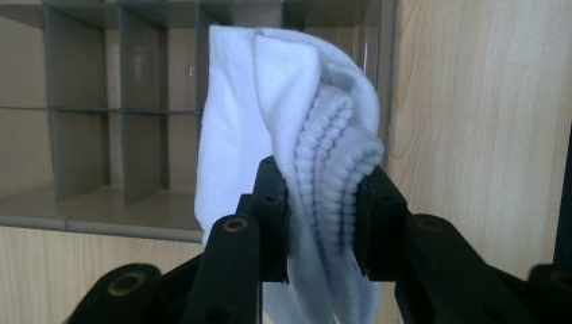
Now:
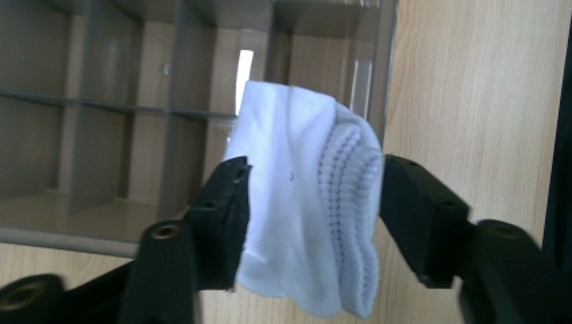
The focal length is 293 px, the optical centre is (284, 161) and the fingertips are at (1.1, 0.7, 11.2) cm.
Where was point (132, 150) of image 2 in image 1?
[169, 148]
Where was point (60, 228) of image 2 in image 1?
[119, 219]
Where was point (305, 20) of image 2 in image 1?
[315, 13]
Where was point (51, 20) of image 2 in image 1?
[88, 38]
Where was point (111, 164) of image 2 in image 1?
[152, 161]
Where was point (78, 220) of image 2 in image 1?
[133, 211]
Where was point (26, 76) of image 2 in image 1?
[75, 92]
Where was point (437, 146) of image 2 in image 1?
[450, 123]
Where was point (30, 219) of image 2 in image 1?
[96, 213]
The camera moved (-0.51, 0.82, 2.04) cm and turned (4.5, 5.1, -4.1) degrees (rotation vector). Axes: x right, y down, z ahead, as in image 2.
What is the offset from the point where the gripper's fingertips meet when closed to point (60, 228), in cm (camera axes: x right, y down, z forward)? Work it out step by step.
In image 1: (119, 219)
Lens distortion: small, but the shift is too small to rely on once the turn is undone
Estimated depth ≈ 16.2 cm
Right of the camera ≈ -12.6 cm
Down from the camera ≈ 3.8 cm
Offset = (right, down, depth) - fingertips = (-12.6, 3.8, 16.2) - (1.1, 0.7, 11.2) = (-13.7, 3.1, 5.0) cm
Between the fingers? no
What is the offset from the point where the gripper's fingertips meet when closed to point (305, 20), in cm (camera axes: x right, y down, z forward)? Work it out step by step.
In image 1: (315, 13)
Lens distortion: small
With the camera's turn undone = (315, 13) rotated by (-4.5, -5.1, 4.1) degrees = (297, 43)
Disparity in y = 43 - 20 = 23 px
Pixels from centre = 43 - 161 = -118 px
Depth = (focal length × move down - pixels from centre × move ahead) / disparity = (293 × 0.82 - (-118) × 2.04) / 23 = (240.26 - (-240.72)) / 23 = 480.98 / 23 = 20.9 cm
Right of the camera = (x - centre x) × depth / focal length = (305 - 284) × 20.9 / 293 = 1.5 cm
Down from the camera = (y - centre y) × depth / focal length = (20 - 161) × 20.9 / 293 = -10.1 cm
Offset = (right, down, depth) - fingertips = (1.5, -10.1, 20.9) - (1.1, 0.7, 11.2) = (0.4, -10.8, 9.7) cm
Between the fingers? no
